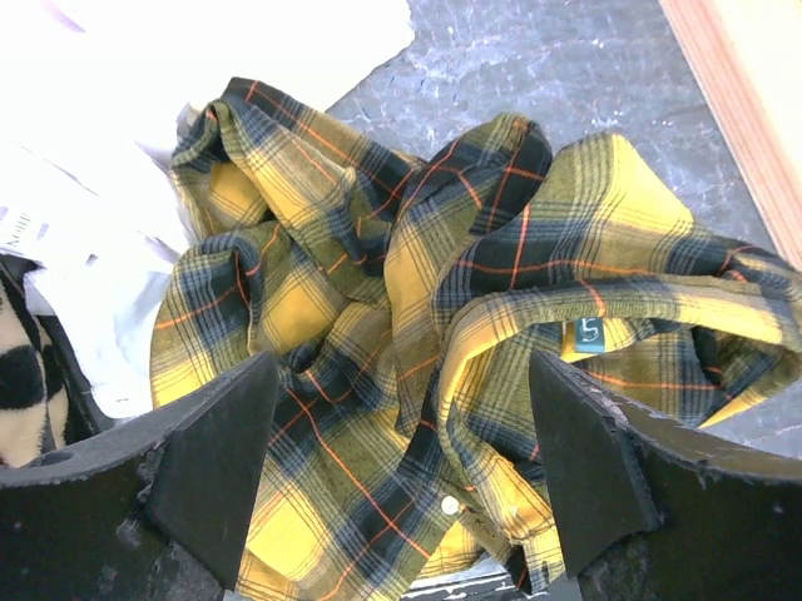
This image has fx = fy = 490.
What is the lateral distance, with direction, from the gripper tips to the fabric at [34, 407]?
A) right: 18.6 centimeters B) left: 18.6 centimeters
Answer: B)
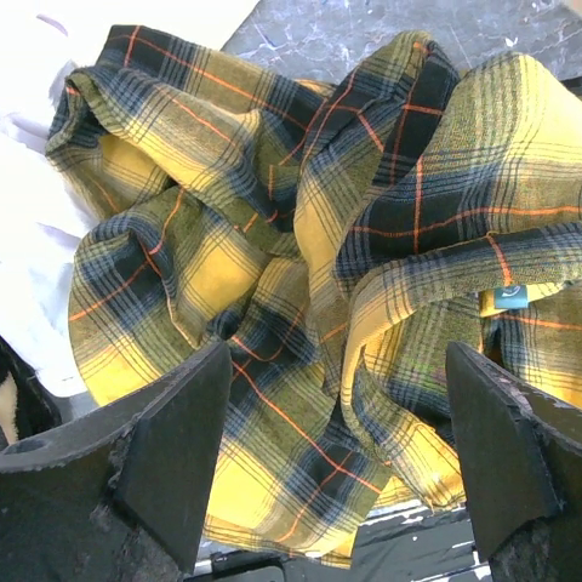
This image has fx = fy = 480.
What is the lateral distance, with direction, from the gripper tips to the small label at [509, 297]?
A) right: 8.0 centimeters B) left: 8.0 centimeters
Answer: A)
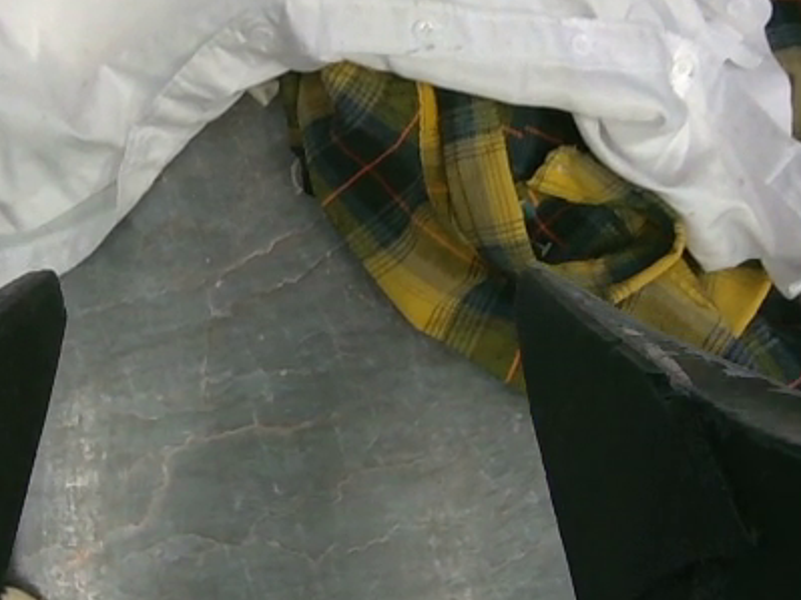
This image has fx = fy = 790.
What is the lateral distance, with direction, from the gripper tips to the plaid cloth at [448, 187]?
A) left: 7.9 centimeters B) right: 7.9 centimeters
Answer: B)
